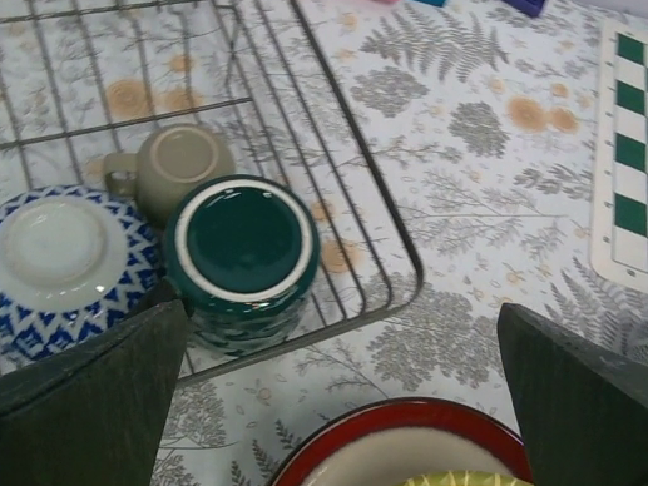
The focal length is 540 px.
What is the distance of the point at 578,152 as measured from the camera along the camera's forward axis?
0.506 metres

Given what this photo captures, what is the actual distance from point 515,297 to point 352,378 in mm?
153

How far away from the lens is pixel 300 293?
0.279 m

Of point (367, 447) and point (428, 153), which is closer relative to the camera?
point (367, 447)

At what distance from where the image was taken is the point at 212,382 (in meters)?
0.354

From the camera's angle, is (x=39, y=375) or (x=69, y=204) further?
(x=69, y=204)

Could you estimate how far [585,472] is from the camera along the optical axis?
0.093 meters

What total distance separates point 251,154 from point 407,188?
0.131 m

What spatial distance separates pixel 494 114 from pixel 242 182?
12.07 inches

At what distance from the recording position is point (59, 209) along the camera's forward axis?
29.7 cm

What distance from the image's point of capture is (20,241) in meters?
0.289

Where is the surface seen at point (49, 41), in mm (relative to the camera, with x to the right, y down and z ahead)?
(-218, -160, 435)

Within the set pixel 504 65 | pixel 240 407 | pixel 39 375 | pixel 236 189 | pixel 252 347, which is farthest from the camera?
pixel 504 65

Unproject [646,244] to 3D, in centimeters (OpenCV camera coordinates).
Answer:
(29.3, 0.2, 47.6)

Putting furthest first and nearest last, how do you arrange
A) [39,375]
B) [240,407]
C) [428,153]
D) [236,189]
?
[428,153], [240,407], [236,189], [39,375]

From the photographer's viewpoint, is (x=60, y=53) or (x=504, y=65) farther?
(x=504, y=65)

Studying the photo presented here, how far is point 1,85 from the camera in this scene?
0.411 metres

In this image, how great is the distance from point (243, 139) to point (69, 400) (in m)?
0.362

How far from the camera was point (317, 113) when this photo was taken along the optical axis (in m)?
0.460

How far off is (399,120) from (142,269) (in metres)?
0.267

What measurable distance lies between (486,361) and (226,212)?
0.762ft

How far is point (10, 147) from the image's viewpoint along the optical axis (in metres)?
0.392

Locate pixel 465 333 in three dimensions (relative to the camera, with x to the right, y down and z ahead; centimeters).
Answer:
(10.8, 6.9, 40.5)
